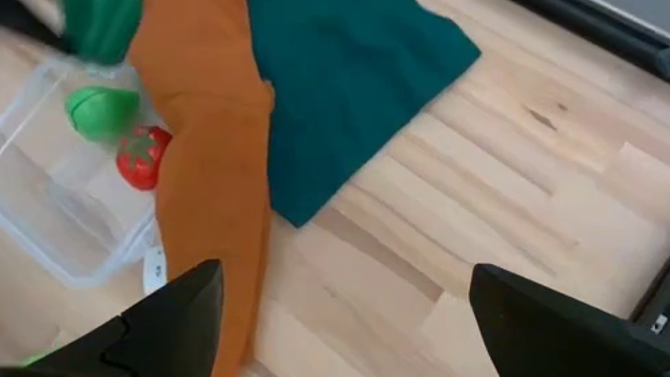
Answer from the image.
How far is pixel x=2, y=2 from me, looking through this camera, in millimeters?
about 200 mm
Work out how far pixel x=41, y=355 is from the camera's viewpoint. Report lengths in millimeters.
about 364 mm
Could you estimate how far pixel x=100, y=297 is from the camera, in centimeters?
about 37.4 cm
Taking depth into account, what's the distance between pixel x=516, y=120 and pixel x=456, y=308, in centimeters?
about 16.7 cm
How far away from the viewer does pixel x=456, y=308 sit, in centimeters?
about 35.1 cm
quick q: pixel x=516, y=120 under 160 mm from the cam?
no
